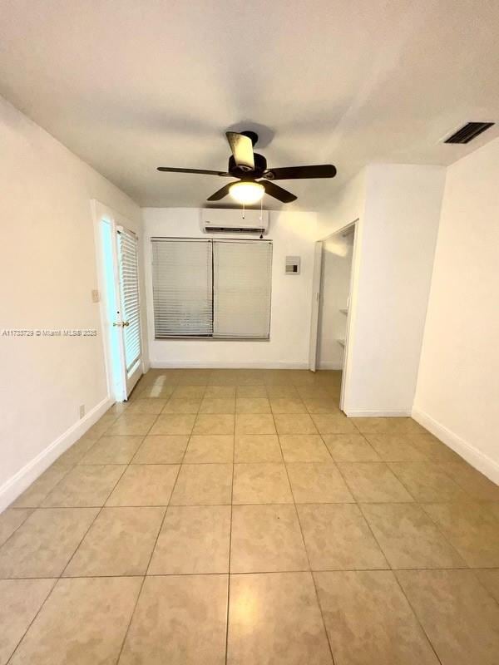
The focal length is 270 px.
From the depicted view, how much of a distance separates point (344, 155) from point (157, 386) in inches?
127

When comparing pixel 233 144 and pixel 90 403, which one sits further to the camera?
pixel 90 403

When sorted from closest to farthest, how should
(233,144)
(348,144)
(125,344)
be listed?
(233,144), (348,144), (125,344)

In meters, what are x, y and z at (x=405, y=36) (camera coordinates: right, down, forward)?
(0.67, -1.27, 1.16)

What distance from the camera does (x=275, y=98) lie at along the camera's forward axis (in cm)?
156

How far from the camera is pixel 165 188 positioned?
3109 mm

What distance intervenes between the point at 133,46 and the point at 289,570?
2.59 metres

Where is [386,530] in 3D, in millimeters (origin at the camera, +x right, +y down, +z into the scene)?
(787, 1142, 1562)

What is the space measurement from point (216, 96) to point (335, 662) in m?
2.69

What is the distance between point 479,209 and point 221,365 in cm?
351

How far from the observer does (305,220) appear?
4.03 metres

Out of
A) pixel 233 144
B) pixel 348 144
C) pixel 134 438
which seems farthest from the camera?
pixel 134 438

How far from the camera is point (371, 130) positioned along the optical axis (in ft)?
6.10

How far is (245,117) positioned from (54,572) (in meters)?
2.73

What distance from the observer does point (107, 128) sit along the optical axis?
1900 mm

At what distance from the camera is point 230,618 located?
1.14 metres

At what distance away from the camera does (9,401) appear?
169 centimetres

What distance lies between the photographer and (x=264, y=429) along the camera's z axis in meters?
2.61

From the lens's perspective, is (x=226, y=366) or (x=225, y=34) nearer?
(x=225, y=34)

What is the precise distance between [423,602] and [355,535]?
14.5 inches

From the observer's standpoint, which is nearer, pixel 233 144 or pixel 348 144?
pixel 233 144

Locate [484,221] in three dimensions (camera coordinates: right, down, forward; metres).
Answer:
(1.79, -0.85, 2.07)

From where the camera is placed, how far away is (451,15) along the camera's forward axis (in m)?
1.06
